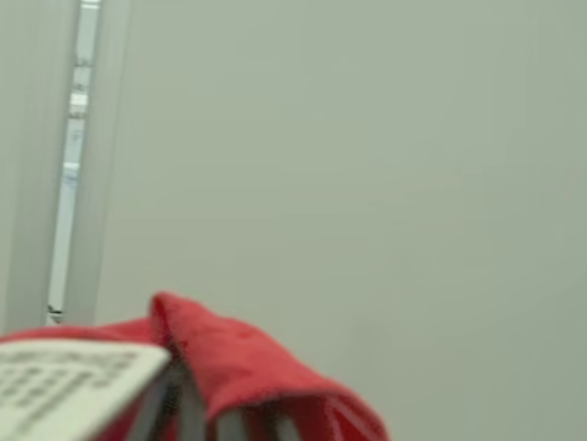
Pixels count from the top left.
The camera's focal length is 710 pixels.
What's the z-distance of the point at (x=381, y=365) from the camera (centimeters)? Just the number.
66.8

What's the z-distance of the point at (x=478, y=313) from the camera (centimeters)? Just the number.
68.6

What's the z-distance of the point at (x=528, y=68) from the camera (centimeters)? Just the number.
73.4

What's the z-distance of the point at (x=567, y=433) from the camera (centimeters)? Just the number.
67.3

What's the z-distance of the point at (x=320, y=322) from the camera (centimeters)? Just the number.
67.0

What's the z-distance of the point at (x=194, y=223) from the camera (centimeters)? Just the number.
67.6

